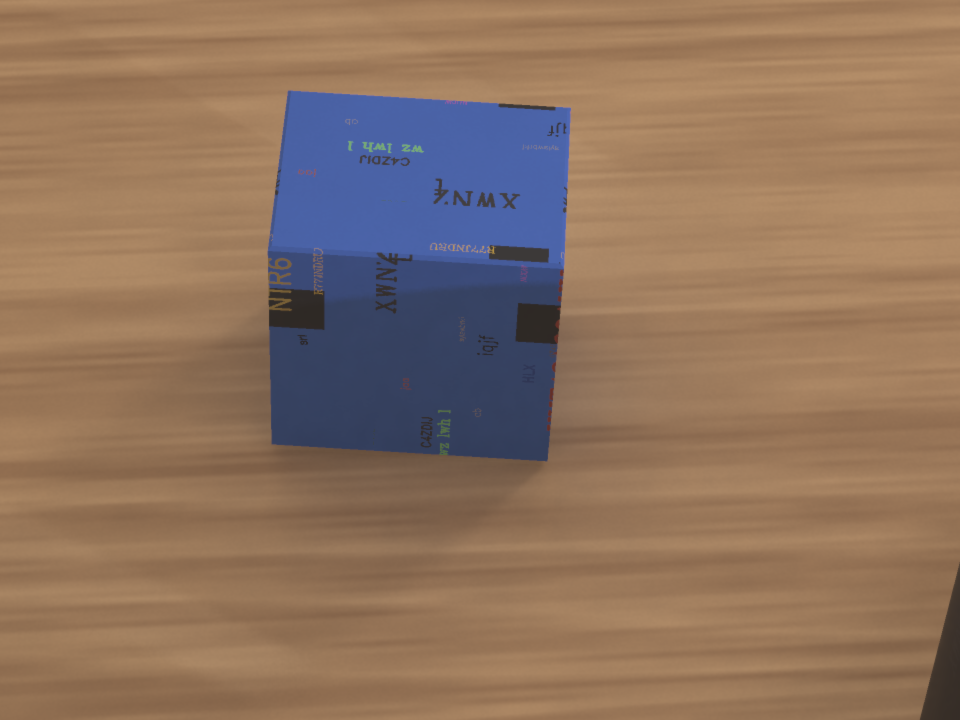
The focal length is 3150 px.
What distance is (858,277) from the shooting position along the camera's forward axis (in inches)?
29.91

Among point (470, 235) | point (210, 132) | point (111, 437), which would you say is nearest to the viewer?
point (470, 235)

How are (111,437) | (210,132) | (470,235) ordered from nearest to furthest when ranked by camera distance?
(470,235)
(111,437)
(210,132)

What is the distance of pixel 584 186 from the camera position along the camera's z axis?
0.776 meters

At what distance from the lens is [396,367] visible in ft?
2.282

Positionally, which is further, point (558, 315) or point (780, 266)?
point (780, 266)

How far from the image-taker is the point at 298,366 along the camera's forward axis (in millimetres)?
697

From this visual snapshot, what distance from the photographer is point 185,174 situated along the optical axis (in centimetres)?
77.4

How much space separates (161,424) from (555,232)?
10.9 cm

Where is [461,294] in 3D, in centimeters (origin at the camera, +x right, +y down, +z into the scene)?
(-0.4, -1.4, 67.6)

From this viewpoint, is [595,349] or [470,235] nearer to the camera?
[470,235]

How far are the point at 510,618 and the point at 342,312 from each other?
77 millimetres

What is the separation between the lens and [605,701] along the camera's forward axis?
2.219ft

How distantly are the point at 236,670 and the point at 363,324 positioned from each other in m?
0.080

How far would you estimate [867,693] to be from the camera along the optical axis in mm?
680

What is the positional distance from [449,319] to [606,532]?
6.4cm

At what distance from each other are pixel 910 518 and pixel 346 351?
13.4cm

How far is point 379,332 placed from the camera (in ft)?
2.253

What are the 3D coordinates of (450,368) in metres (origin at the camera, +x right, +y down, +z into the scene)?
(-0.007, 0.002, 0.695)

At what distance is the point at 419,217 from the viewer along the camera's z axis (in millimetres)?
676

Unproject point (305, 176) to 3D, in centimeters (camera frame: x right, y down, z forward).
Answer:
(-3.8, -4.0, 68.2)

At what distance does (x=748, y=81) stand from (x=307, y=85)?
0.112 m

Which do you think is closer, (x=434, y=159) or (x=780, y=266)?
(x=434, y=159)
